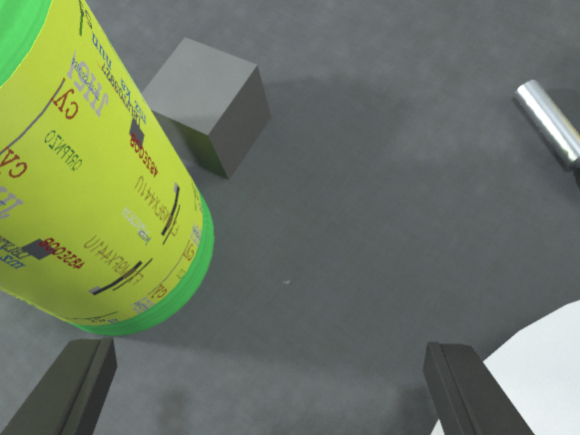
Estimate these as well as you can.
* **spatial distance the bottle at <16, 146> to the cube at <209, 106> (metres):** 0.089
* **farther of the bottle at <16, 146> and the spot at pixel <170, 243>:** spot at pixel <170, 243>
* **the spot at pixel <55, 9> observed depth (metres):** 0.090
* **the cube at <209, 106> camera depth (metres):** 0.174
* **closer to viewer the spot at pixel <289, 423> vs the spot at pixel <477, 380>:** spot at pixel <477, 380>
* **lens-to-spot at pixel <154, 166> distance (metres):** 0.134
* **more distant of the spot at pixel <107, 164> / the spot at pixel <305, 43>:** spot at pixel <305, 43>
